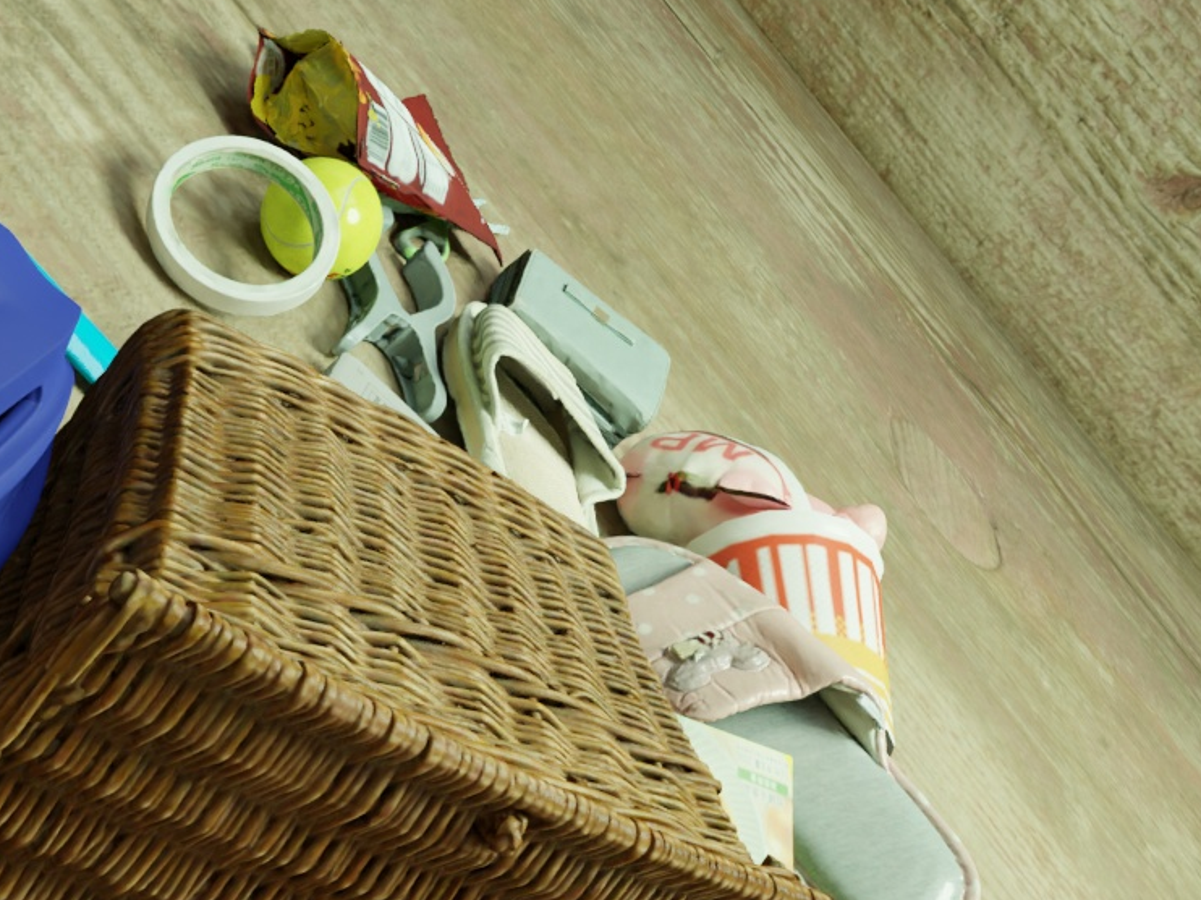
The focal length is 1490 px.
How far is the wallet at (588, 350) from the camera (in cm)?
98.6
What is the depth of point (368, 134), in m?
0.884
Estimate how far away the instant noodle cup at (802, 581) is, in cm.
84.0
